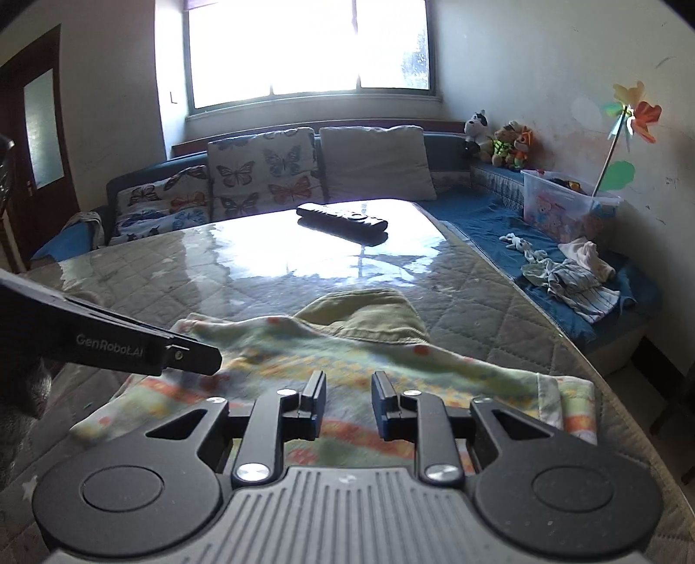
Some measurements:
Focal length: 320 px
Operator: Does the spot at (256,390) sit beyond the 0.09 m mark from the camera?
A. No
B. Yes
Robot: B
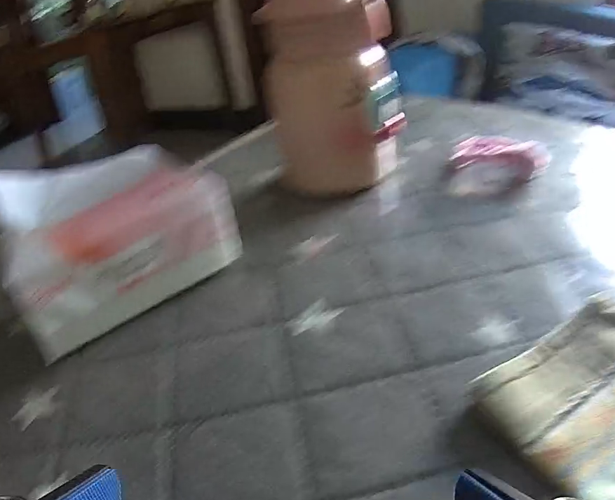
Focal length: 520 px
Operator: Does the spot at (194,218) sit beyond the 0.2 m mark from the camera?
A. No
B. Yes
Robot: B
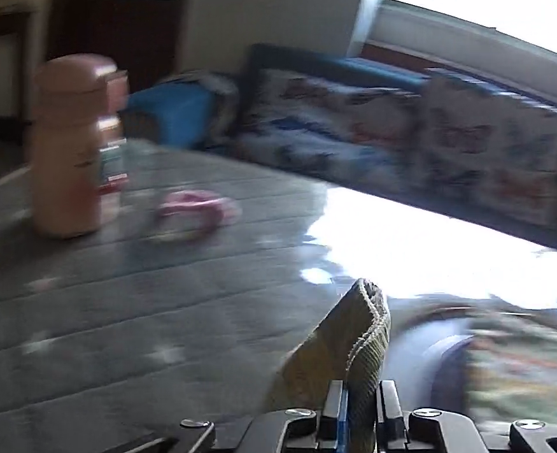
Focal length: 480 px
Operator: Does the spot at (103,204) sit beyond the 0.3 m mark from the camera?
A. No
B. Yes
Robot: B
